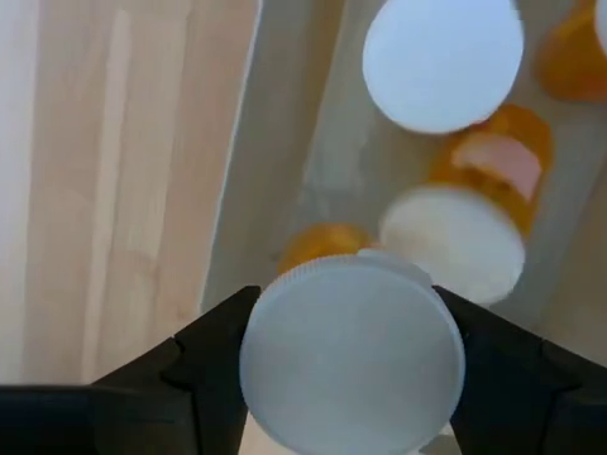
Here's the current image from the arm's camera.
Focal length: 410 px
Which of the spot at column 412, row 210 or the spot at column 25, row 254 is the shorter distance from the camera?
=> the spot at column 412, row 210
The spot at column 359, row 372 closer than the spot at column 98, row 360?
=> yes
What's the depth to the spot at column 205, row 245?
=> 0.229 m
From where this photo was taken, how far away is the spot at column 90, row 273?
=> 0.248 m
What is the depth value of the spot at column 120, row 68?
=> 0.223 m
If you measured straight from the spot at column 412, row 210 to the spot at column 90, row 273 with a ruler, what would you get?
=> 0.201 m
